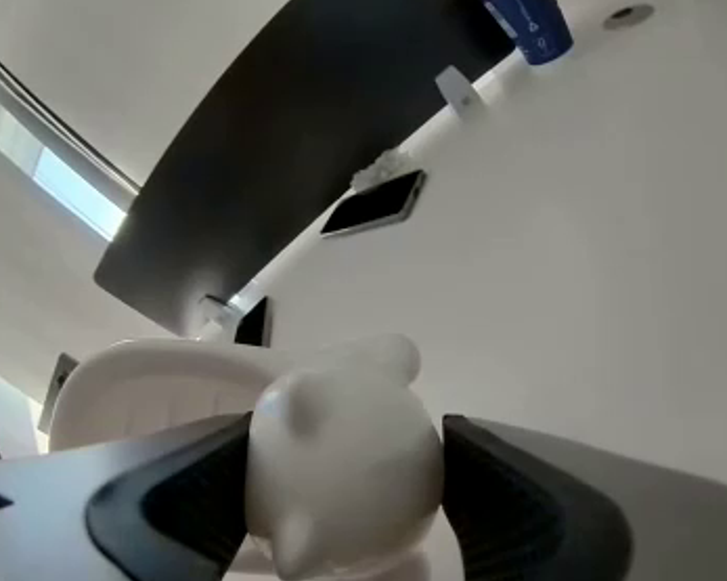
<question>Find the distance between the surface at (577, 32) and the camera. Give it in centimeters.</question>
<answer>about 27.6 cm</answer>
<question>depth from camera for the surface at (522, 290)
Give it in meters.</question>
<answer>about 0.189 m</answer>
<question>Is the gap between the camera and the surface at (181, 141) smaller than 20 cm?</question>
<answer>no</answer>
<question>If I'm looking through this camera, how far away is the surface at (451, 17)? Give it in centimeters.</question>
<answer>about 30.5 cm</answer>
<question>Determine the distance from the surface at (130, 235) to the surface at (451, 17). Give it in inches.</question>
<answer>about 22.9 in</answer>
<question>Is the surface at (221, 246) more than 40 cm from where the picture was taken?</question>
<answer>yes</answer>
